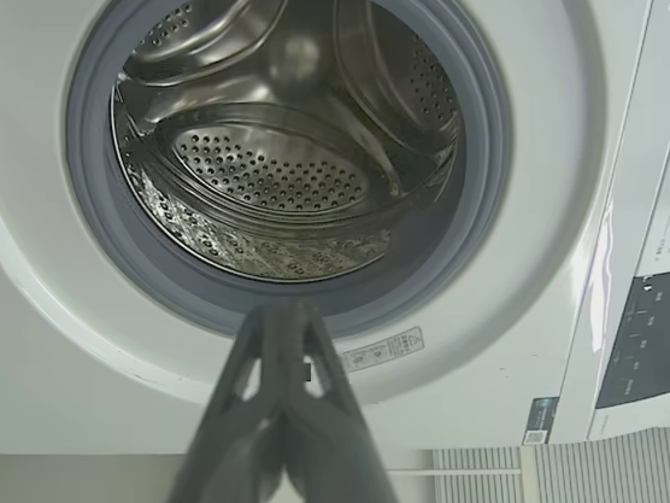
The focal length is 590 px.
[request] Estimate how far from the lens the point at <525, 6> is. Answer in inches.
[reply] 16.4in
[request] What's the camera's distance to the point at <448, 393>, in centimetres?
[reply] 57.0cm
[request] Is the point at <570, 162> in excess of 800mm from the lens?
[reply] no
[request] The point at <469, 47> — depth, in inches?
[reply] 17.0in
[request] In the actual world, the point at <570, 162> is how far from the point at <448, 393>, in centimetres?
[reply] 23.9cm
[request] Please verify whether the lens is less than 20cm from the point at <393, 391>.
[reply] no
